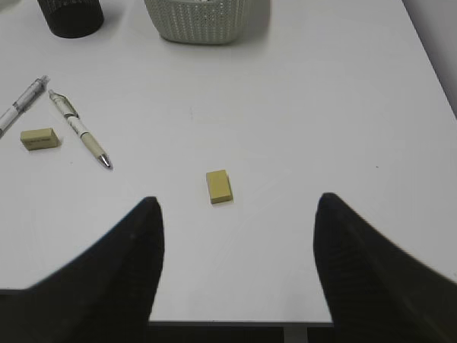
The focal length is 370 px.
am I lined up on the eraser to within 1.9 inches nope
Estimate how much forward motion is left before the fingertips draw even with the eraser. 9.0 inches
